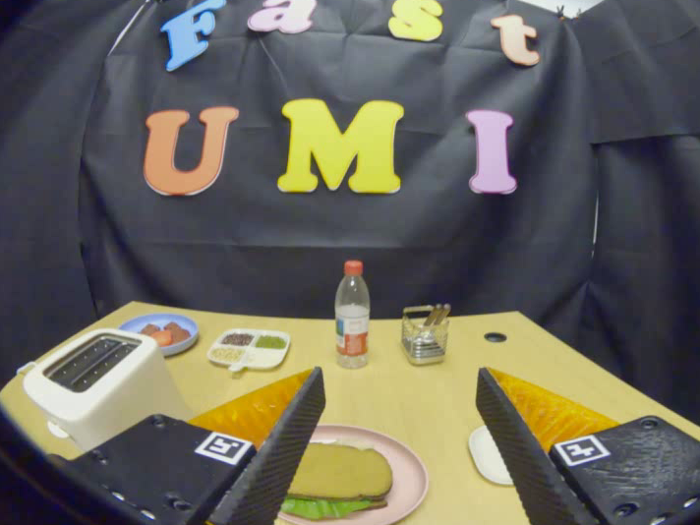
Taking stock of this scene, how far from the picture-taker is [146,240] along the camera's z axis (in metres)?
0.853

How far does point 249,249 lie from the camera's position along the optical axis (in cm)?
89.8

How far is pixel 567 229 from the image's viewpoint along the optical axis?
879 millimetres

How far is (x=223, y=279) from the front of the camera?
90.6 centimetres

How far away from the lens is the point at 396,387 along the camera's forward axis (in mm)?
517

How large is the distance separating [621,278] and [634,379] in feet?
1.386

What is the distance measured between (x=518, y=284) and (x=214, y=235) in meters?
0.983

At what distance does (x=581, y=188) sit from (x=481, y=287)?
1.771 ft

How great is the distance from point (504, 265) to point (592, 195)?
448 mm

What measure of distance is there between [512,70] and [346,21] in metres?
0.616

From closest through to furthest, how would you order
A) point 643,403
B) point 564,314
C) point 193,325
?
point 643,403 < point 193,325 < point 564,314

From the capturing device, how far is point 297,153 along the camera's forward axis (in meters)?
0.867

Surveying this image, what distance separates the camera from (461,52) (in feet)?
2.563

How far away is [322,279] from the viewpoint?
0.931 m

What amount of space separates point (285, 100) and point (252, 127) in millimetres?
135

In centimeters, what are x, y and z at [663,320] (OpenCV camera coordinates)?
(91.3, 24.4, 58.0)

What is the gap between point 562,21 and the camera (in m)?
0.710

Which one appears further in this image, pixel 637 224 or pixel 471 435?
pixel 637 224

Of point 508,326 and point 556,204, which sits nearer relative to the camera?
point 508,326

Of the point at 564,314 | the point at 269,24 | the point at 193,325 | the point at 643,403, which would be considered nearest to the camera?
the point at 643,403

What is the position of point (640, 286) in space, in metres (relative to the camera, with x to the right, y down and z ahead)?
(0.894, 0.118, 0.680)

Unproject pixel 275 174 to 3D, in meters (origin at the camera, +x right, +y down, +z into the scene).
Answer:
(-0.225, -0.284, 0.875)

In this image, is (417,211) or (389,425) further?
(417,211)
